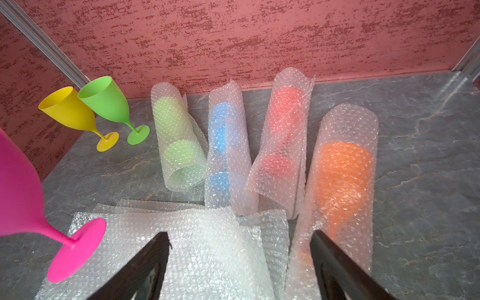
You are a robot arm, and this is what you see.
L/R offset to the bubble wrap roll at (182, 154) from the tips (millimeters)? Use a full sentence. To line the gripper up with the bubble wrap roll at (182, 154), it needs to move 113 mm left.
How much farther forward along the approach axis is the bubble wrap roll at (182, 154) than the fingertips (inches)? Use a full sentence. The along-axis distance from the fingertips to the bubble wrap roll at (182, 154) works out to 9.3 in.
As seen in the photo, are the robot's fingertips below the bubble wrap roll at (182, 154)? Yes.
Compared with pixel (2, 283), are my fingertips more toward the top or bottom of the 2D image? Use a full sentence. The fingertips are closer to the top edge than pixel (2, 283).
